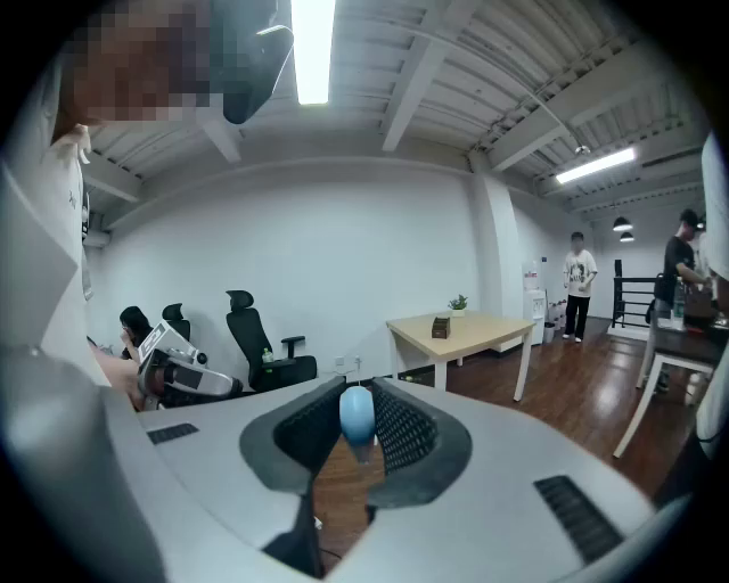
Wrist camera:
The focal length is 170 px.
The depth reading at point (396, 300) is 1.8 m.
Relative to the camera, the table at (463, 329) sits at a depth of 1.1 m.
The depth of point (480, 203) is 1.8 m.
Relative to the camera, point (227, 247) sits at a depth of 1.5 m.
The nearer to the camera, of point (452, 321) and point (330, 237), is point (452, 321).
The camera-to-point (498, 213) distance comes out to 1.6 m.
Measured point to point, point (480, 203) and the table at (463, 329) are 1.7 m apart.
